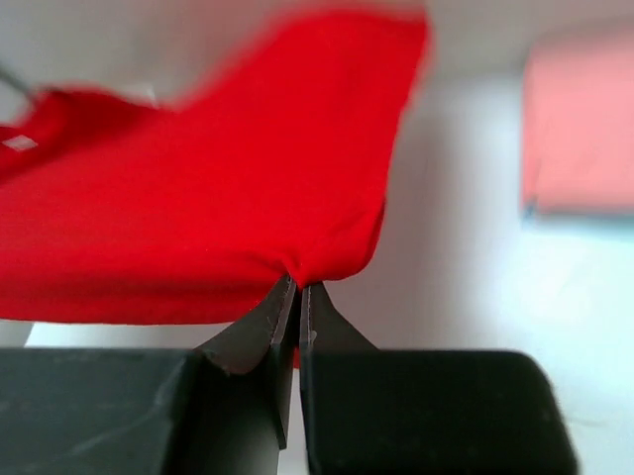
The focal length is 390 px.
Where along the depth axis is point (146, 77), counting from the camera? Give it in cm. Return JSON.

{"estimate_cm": 68.9}

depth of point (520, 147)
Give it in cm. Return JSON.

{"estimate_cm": 48.3}

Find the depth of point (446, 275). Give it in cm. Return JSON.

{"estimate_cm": 46.8}

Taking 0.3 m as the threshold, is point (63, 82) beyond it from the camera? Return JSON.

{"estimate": true}

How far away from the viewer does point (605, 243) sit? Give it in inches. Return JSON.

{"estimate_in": 16.0}

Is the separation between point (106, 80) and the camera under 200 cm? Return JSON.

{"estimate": true}

